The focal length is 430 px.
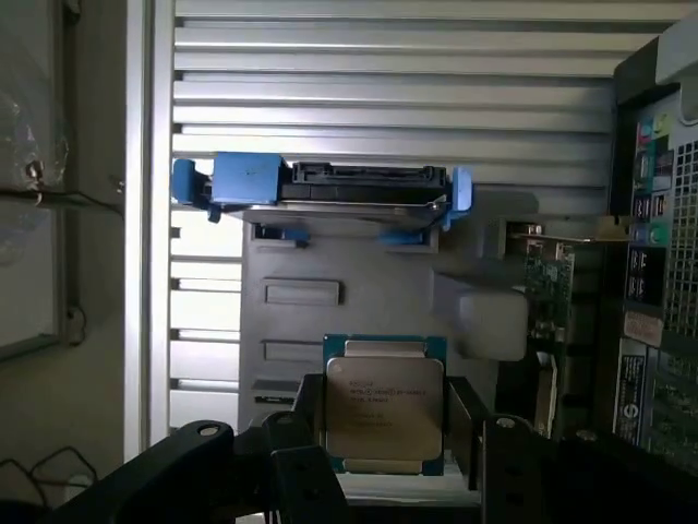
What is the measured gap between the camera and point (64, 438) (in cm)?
121.6

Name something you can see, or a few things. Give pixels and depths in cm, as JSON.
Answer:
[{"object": "cpu", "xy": [384, 405], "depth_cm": 13.9}]

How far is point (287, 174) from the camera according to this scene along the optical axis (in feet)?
0.565

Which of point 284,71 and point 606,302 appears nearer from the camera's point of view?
point 606,302

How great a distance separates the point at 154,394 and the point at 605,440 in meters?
0.329

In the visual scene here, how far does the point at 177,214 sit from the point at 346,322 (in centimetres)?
15.5

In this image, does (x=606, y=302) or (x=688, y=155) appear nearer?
(x=688, y=155)

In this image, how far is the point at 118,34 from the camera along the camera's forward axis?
3.713 ft

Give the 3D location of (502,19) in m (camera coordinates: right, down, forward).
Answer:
(0.113, -0.182, 0.311)

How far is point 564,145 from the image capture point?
31.5cm

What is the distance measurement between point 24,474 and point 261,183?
5.006 ft

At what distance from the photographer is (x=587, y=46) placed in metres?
0.309

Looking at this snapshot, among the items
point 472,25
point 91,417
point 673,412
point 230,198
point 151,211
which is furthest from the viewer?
point 91,417

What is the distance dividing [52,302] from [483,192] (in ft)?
3.821

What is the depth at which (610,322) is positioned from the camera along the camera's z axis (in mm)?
302

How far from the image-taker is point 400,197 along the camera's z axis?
0.558 ft

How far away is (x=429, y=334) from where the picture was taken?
12.52 inches

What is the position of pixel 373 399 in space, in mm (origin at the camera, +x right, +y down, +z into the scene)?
(8, 43, 139)
